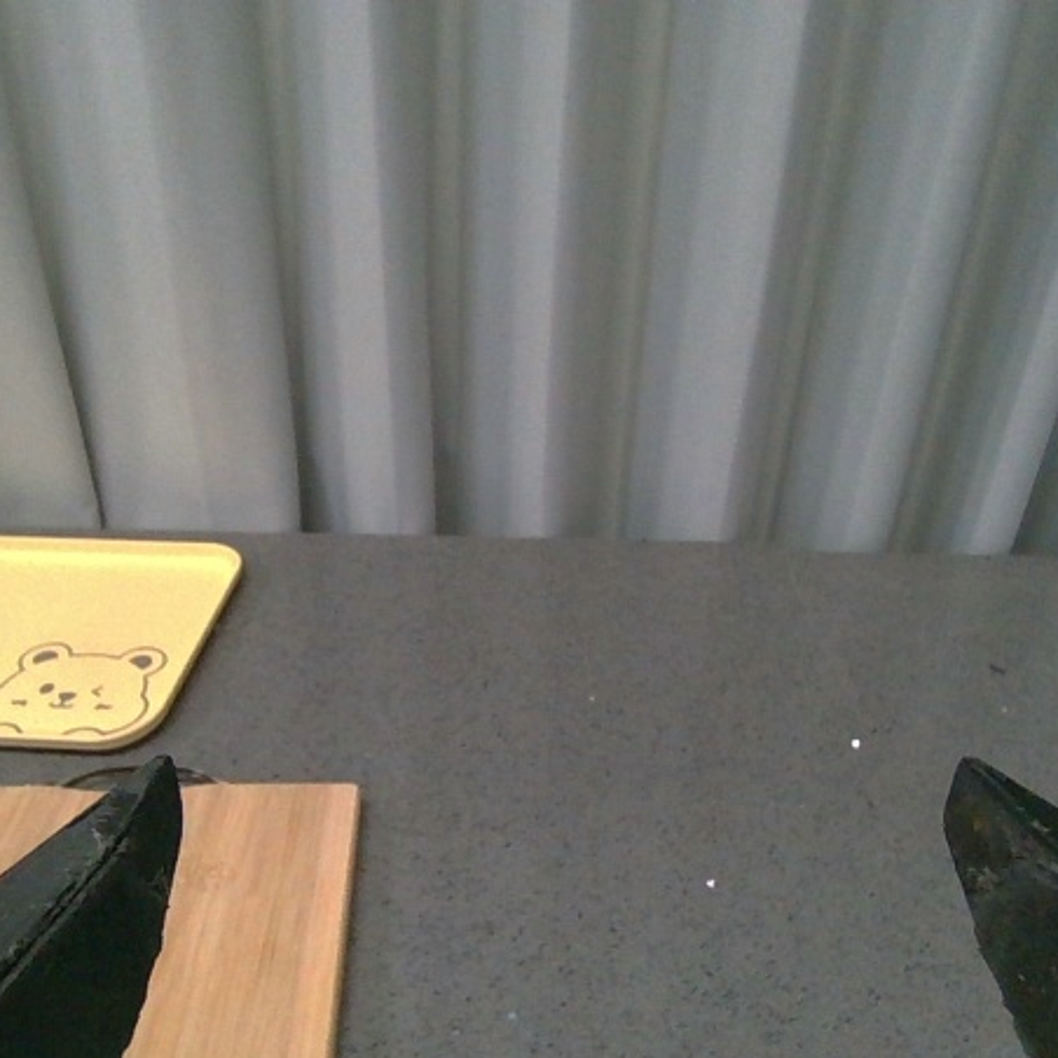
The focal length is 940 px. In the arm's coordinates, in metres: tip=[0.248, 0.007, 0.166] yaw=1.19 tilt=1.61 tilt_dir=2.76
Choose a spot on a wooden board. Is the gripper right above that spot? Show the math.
Wooden board: at (235, 1042)
Where the gripper would land: below the image
Error right in the image ≈ -0.104 m
Error up in the image ≈ 0.151 m
Image right, in the arm's axes = (cos(yaw), sin(yaw)) = (cos(1.19), sin(1.19)) = (0.372, 0.928)
Image up, in the arm's axes = (-sin(yaw), cos(yaw)) = (-0.928, 0.372)
Move = error right × image right + error up × image up = -0.104 × (0.372, 0.928) + 0.151 × (-0.928, 0.372) = (-0.179, -0.040) m
Goal = tip + move = (0.248, 0.007) + (-0.179, -0.040) = (0.069, -0.033) m
Distance to move = √((-0.179)² + (-0.040)²) = 0.183 m
Lined up (within 0.02 m)? 0.183 ≥ 0.02, so no
